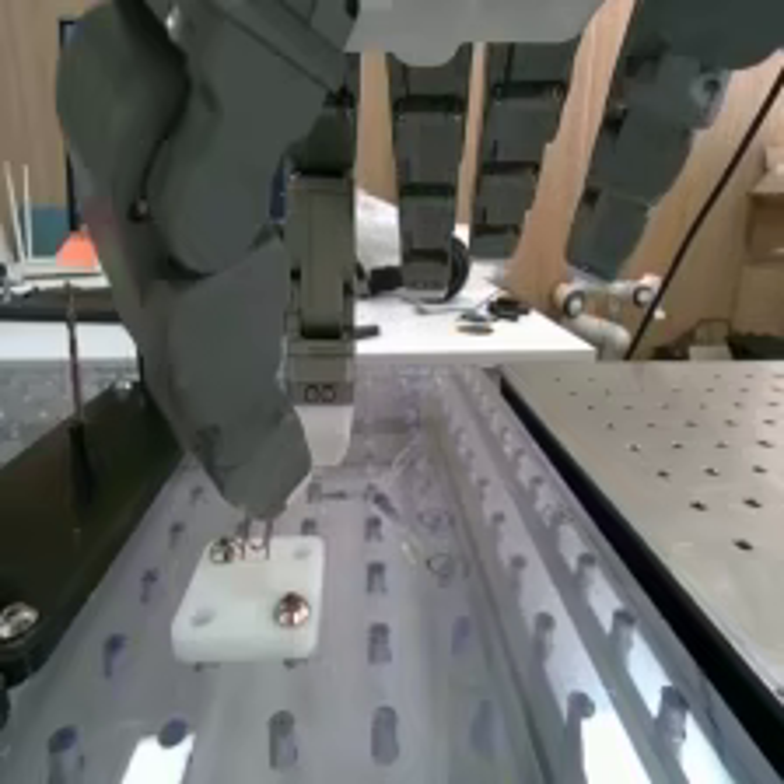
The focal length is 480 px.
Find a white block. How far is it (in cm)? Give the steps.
Location: (246, 617)
Endpoints: (182, 602), (318, 597)
Span in the image = sqrt((318 - 182)^2 + (602 - 597)^2) = 136 px
Actual span: about 3.9 cm
Distance = focal length * actual span / span in the image = 480 * 3.9 / 136 = 13.8 cm
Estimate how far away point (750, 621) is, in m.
0.144
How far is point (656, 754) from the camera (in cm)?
10.9
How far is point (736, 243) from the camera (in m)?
2.671
